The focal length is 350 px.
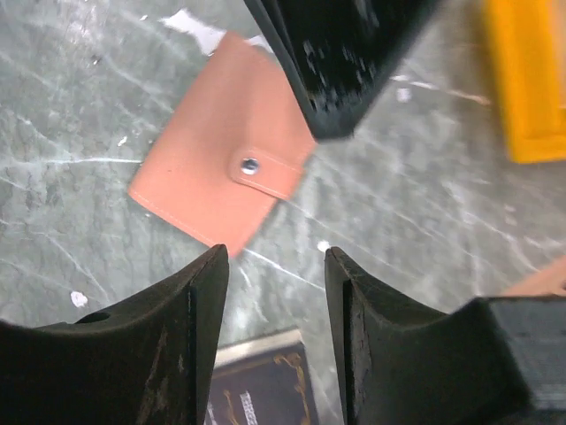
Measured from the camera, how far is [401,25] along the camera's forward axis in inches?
3.19

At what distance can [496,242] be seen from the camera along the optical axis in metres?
0.26

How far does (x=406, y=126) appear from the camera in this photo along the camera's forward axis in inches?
9.03

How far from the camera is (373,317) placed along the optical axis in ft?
0.23

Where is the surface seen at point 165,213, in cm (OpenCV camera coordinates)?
(-6.9, 0.2, 19.4)

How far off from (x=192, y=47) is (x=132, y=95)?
0.04 metres

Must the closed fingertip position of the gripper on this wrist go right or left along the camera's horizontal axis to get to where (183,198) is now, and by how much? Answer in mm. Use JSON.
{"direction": "left", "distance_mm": 57}

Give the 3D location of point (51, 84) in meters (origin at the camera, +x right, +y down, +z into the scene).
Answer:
(-0.130, -0.069, 0.188)

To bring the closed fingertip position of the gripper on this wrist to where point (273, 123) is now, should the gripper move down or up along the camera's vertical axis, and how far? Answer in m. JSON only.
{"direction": "up", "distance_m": 0.066}

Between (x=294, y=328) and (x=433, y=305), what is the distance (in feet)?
0.36

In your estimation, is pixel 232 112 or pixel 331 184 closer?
pixel 232 112

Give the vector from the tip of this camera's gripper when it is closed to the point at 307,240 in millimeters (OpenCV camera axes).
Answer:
(15, 4, 85)

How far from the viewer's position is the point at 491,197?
0.830 ft

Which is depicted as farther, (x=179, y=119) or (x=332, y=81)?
(x=179, y=119)

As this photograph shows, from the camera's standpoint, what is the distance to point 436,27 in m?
0.22

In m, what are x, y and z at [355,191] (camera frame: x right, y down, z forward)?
(0.044, -0.012, 0.233)

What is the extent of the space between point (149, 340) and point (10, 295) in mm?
205

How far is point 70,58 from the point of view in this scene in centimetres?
18.7

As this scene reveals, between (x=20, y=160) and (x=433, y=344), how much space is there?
0.23 meters

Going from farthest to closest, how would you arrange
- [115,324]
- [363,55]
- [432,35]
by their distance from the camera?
1. [432,35]
2. [363,55]
3. [115,324]

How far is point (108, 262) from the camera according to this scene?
0.21m

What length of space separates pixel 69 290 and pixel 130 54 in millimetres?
147

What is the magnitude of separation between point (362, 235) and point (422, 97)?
0.10m

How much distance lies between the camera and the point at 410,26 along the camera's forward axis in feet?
0.26

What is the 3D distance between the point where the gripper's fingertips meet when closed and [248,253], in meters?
0.08

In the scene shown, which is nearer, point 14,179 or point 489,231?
point 14,179

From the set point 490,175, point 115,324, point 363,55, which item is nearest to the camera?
point 115,324
